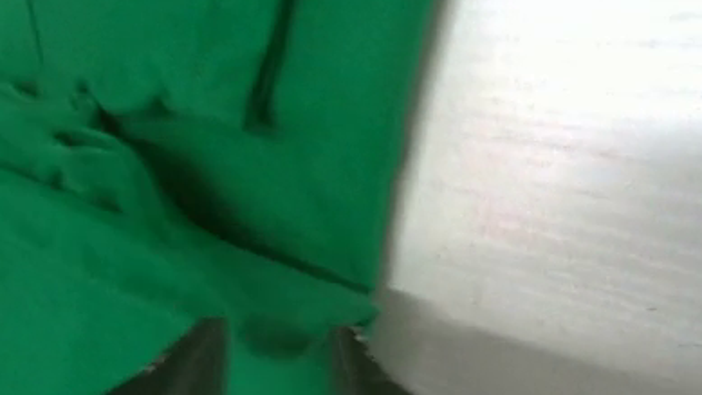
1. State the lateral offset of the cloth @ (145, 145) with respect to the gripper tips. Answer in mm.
Left 46 mm
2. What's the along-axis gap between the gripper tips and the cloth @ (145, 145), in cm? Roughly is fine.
9 cm
